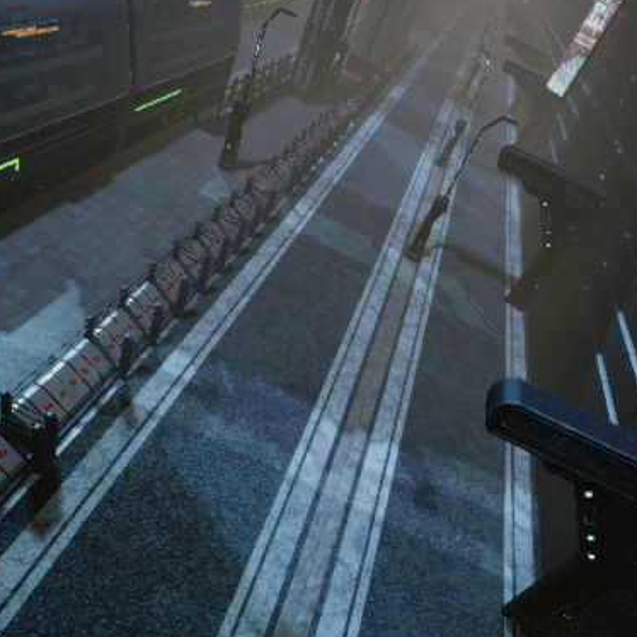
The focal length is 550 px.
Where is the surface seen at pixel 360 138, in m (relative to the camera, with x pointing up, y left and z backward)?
(9.04, -2.13, -27.61)

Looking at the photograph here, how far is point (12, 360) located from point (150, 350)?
270cm

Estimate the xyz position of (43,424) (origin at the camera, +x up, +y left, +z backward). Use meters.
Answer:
(-1.90, 4.88, -9.80)

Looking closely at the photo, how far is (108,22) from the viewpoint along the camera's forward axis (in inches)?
621

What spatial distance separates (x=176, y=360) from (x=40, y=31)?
800 centimetres

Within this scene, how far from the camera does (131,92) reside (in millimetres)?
17177

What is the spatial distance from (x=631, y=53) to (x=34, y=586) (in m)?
27.0

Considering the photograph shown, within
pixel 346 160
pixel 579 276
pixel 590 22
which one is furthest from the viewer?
pixel 590 22

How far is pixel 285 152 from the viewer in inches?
812

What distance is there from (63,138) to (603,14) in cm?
2728

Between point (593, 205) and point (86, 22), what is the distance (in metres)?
15.7

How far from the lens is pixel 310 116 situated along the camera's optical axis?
27.5 m

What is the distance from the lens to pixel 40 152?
14207mm

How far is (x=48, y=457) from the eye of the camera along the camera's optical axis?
9.67 meters

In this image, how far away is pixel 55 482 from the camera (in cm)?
953

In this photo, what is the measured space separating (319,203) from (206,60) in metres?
7.84

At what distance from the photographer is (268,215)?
713 inches

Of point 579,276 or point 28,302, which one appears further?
point 579,276

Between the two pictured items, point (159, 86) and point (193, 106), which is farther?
point (193, 106)

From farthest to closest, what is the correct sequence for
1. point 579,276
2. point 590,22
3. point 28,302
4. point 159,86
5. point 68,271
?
1. point 590,22
2. point 159,86
3. point 579,276
4. point 68,271
5. point 28,302

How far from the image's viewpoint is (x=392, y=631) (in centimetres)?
953

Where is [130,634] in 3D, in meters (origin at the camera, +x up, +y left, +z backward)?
(-4.76, 2.83, -8.18)

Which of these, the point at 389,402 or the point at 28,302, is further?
the point at 389,402
